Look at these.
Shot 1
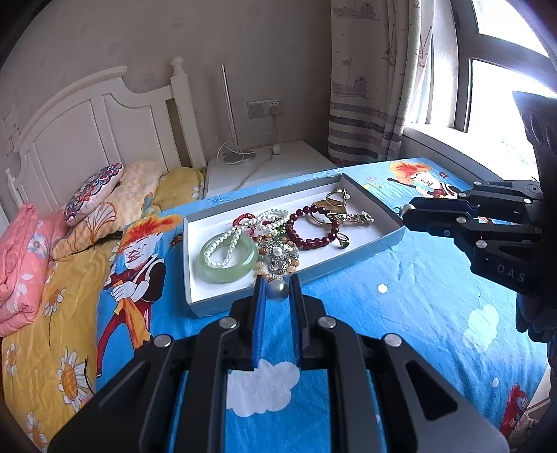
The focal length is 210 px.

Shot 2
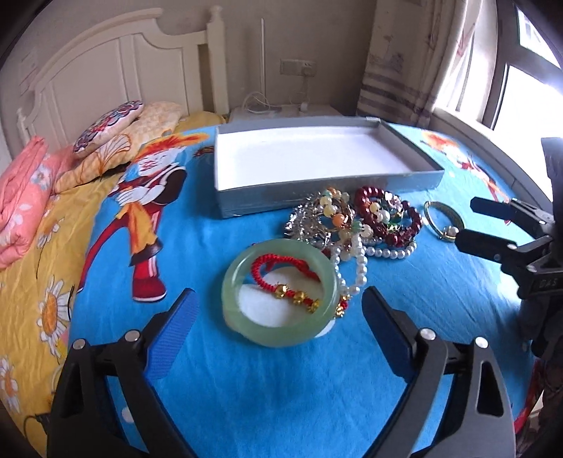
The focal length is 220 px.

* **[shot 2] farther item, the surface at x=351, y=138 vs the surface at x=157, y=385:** the surface at x=351, y=138
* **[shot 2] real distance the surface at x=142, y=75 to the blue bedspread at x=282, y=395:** 120.1 cm
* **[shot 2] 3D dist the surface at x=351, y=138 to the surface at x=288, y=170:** 15.6 cm
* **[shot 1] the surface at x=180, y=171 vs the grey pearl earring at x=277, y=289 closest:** the grey pearl earring at x=277, y=289
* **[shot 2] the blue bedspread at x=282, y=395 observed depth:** 10.5 cm
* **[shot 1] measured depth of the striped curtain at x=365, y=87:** 66.0 cm
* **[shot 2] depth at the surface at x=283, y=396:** 10.4 cm
